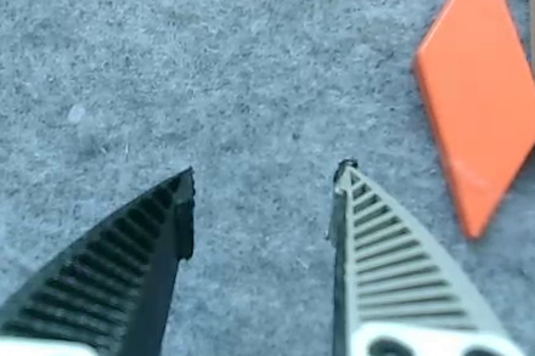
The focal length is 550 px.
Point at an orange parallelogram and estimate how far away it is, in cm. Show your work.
Location: (478, 94)
Edges: (427, 109), (533, 77)
Size in the image = √((533 - 427)² + (109 - 77)²) = 111 px
Real size ≈ 2.6 cm
Distance = focal length × real size / size in the image = 550 × 2.6 / 111 = 12.9 cm
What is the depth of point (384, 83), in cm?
14.8
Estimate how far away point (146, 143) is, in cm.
15.6
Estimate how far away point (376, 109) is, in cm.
14.7
